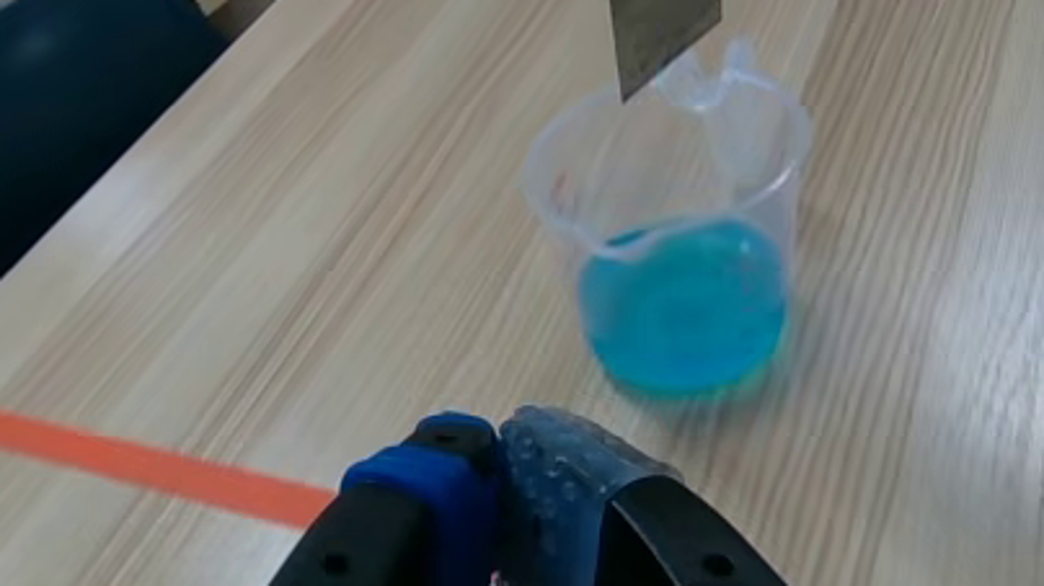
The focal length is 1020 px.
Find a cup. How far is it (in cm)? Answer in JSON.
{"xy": [662, 194], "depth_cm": 40.1}
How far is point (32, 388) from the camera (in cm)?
50.7
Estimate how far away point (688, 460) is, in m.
0.355
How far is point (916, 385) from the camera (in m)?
0.347
